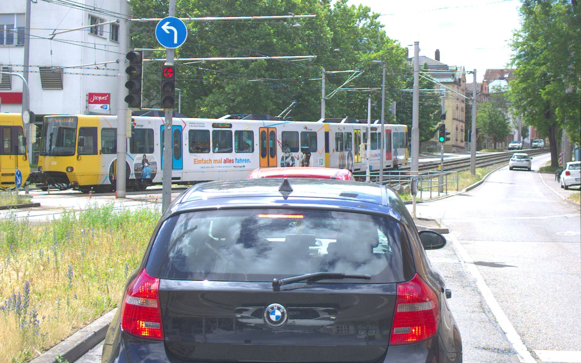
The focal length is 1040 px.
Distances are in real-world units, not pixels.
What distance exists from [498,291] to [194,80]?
63883 millimetres

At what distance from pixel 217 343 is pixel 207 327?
115 mm

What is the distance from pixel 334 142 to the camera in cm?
5834

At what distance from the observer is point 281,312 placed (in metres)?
4.44

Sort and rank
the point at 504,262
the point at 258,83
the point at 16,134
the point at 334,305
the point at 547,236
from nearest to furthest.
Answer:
the point at 334,305
the point at 504,262
the point at 547,236
the point at 16,134
the point at 258,83

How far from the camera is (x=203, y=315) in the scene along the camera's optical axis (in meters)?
4.43

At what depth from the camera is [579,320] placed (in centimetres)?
1030

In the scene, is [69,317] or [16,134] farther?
[16,134]

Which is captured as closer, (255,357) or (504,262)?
(255,357)

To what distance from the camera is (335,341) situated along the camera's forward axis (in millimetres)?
4381

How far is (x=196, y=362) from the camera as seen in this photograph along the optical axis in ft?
14.7

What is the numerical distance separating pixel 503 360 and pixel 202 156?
1650 inches

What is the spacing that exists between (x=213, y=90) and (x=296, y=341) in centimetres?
7452

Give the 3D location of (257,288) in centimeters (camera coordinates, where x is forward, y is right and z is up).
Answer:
(446, -13, -47)

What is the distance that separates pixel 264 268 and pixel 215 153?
4555 cm

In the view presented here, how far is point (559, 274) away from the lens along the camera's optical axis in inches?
582

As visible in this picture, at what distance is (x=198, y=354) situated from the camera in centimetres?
448

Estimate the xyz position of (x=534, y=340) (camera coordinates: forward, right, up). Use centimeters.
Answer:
(913, 217, -143)

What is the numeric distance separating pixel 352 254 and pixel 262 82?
65098 mm

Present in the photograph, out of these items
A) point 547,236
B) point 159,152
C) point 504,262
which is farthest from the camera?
point 159,152

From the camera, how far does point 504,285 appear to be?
13.3 metres

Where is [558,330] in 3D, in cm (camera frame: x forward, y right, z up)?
(981, 255, -143)

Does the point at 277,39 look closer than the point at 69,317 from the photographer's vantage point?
No
